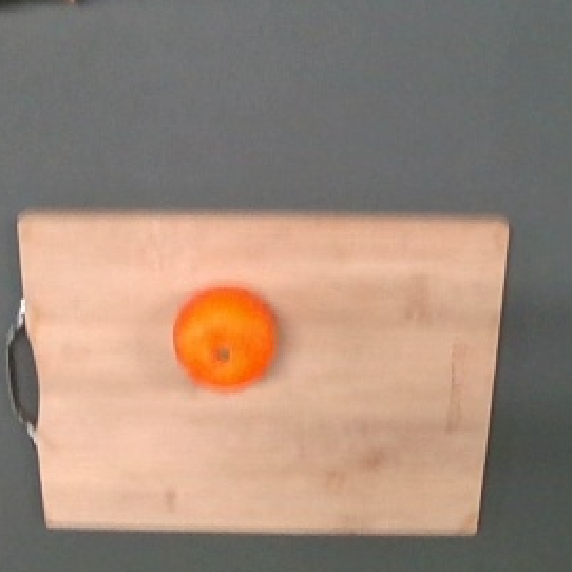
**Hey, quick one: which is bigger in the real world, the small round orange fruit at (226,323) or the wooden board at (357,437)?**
The wooden board

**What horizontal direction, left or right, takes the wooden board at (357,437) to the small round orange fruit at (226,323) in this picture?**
Left

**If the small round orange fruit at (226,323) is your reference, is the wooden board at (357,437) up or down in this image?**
Down

